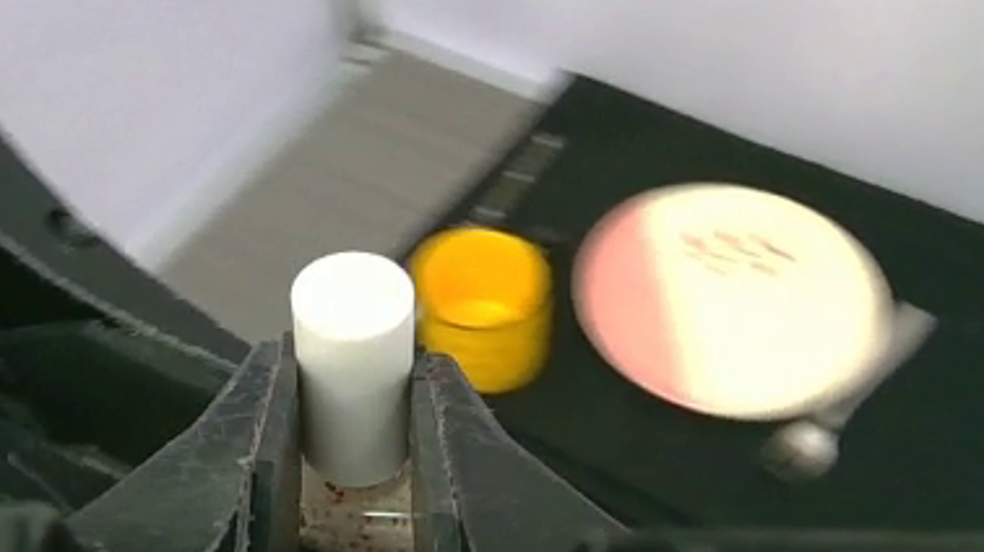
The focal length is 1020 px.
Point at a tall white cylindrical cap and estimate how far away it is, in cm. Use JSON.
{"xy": [355, 298], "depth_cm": 13.1}
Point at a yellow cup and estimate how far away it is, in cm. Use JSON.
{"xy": [482, 282], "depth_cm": 72.9}
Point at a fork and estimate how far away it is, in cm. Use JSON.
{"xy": [800, 451], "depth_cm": 65.7}
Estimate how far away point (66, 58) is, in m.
0.781
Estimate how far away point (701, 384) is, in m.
0.693
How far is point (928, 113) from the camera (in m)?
0.730
